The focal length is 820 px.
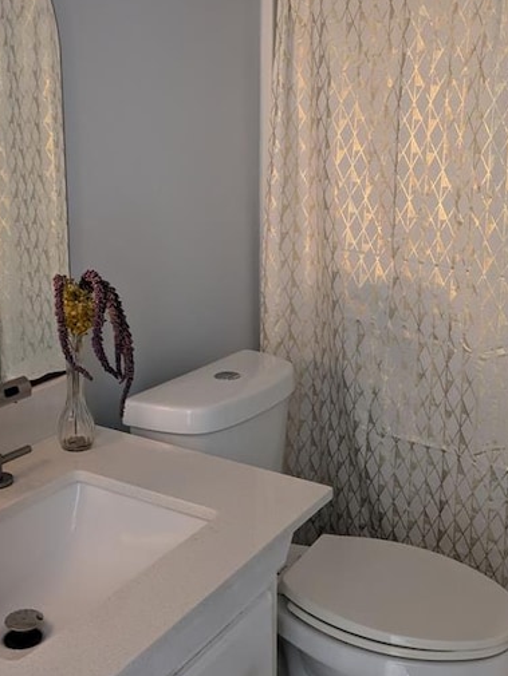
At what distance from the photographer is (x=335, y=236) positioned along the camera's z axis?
6.90 ft

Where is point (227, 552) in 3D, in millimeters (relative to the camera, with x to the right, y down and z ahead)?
(-38, 305, 1203)

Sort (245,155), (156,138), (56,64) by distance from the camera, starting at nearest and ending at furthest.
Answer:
(56,64)
(156,138)
(245,155)

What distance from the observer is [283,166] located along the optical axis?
212 cm

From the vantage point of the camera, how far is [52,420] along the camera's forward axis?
1619 mm

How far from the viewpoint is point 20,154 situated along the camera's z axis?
147cm

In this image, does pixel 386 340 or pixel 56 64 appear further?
pixel 386 340

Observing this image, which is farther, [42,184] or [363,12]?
[363,12]

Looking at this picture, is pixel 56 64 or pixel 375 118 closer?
pixel 56 64

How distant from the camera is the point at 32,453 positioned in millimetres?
1539

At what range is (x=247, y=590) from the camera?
128cm

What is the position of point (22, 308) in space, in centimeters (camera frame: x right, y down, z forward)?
(-42, -6, 150)

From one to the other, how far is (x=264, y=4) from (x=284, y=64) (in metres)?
0.18

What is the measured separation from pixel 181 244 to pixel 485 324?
75 cm

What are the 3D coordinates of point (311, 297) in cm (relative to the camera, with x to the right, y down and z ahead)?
(15, -11, 216)

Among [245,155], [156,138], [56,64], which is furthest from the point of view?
[245,155]

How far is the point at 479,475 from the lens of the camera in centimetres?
207

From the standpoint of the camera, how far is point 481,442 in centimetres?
204

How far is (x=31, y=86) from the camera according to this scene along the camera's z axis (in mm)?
1461

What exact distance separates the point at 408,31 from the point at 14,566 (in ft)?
4.70

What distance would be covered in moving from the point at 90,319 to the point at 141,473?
0.94 ft

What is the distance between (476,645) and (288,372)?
0.68 m

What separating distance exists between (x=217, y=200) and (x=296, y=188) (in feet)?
0.73
